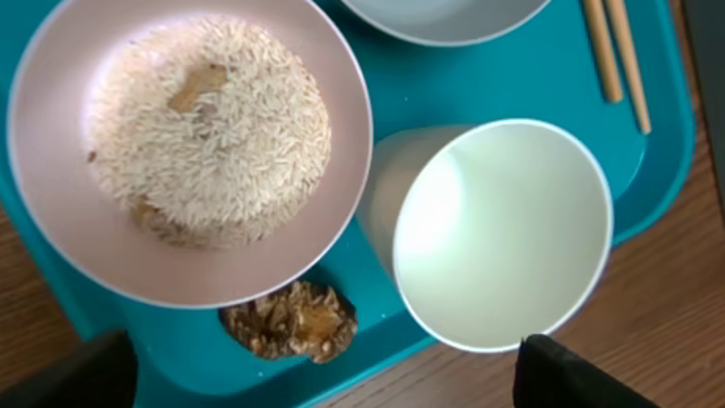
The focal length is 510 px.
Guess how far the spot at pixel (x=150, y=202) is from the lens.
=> Roughly 20 cm.
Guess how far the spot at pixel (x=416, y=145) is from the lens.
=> Roughly 18 cm.
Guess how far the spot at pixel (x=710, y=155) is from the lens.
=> Roughly 30 cm.
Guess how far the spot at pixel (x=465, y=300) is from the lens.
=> Roughly 19 cm.
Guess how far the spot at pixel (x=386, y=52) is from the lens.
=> Roughly 23 cm.
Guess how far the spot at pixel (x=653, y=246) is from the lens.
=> Roughly 30 cm.
